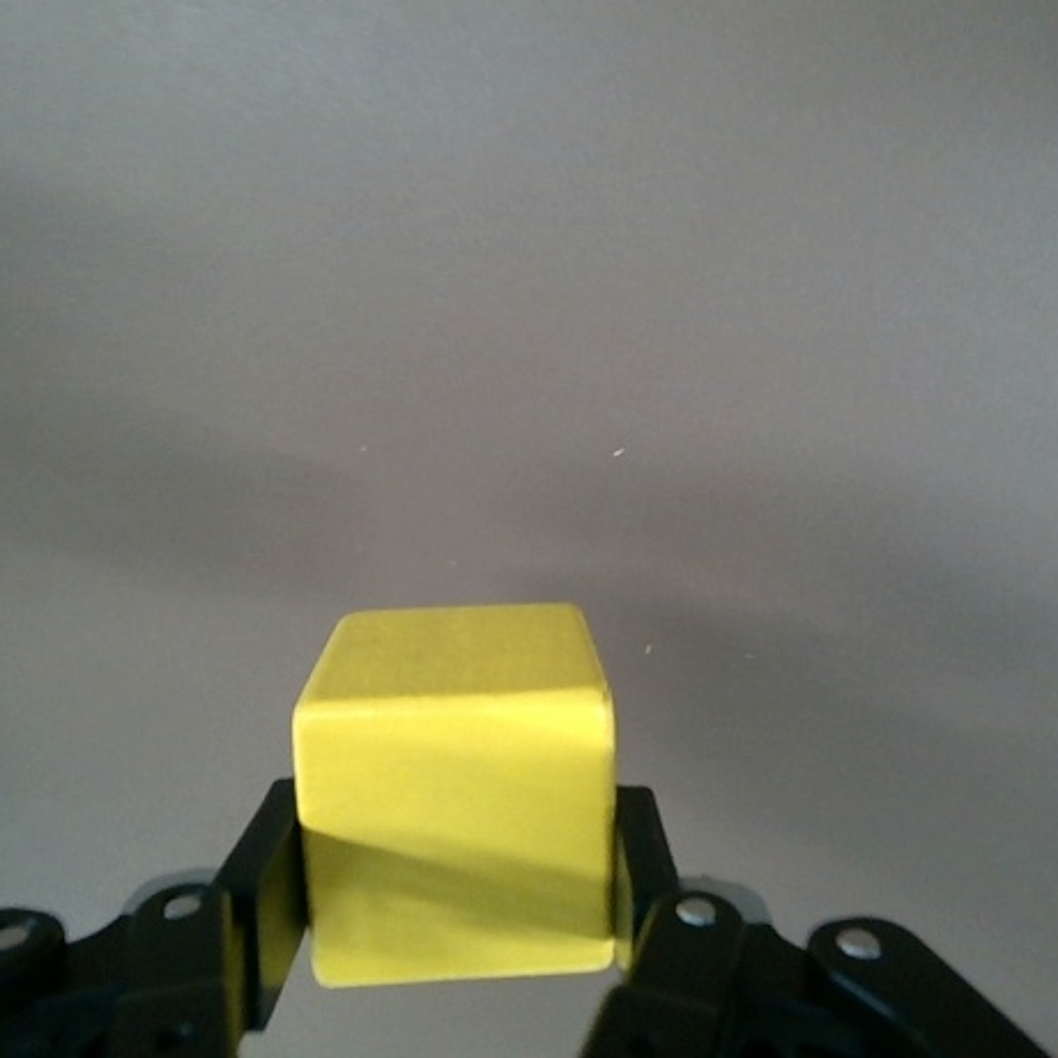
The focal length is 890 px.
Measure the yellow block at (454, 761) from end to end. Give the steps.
Real span ≈ 6.8 cm
Endpoints: (446, 607), (467, 977)
Span in pixels = sqrt((467 - 446)^2 + (977 - 607)^2) = 371 px
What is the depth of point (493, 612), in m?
0.184
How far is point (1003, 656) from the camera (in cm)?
32.2
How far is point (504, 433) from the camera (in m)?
0.311
